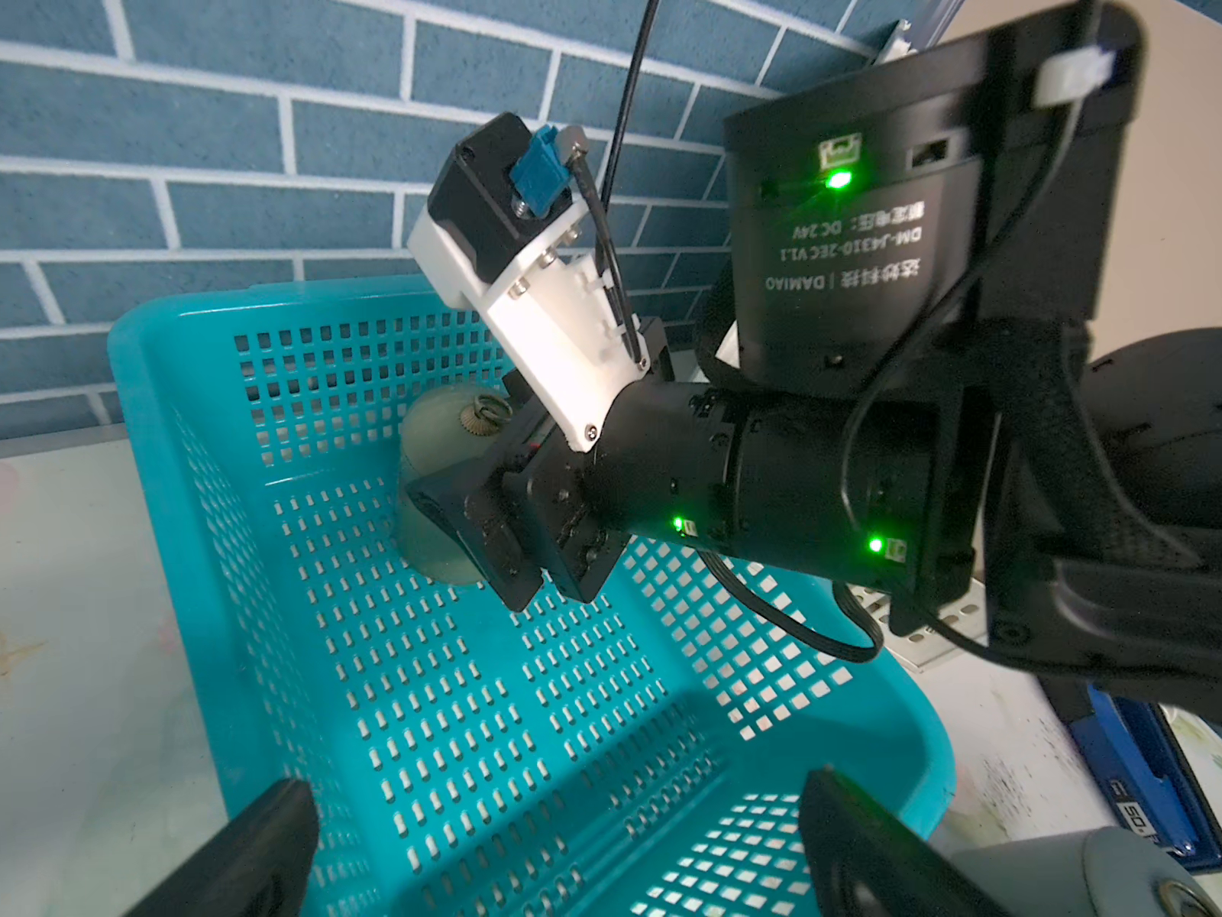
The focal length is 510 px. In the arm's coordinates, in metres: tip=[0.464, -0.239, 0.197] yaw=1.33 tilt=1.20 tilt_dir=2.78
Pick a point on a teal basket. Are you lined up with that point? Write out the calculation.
Teal basket: at (566, 756)
Going straight down, the gripper lands at: (434, 886)
Error right in the picture ~ 0.062 m
Error up in the picture ~ 0.055 m
Picture right, in the arm's axes = (cos(yaw), sin(yaw)) = (cos(1.33), sin(1.33)) = (0.238, 0.971)
Picture up, in the arm's axes = (-sin(yaw), cos(yaw)) = (-0.971, 0.238)
Move = error right * picture right + error up * picture up = 0.062 * (0.238, 0.971) + 0.055 * (-0.971, 0.238) = (-0.039, 0.073) m
Target = tip + move = (0.464, -0.239) + (-0.039, 0.073) = (0.425, -0.166) m
Length of the move = sqrt((-0.039)**2 + 0.073**2) = 0.083 m
Lined up (within 0.02 m)? 0.083 >= 0.02, so no
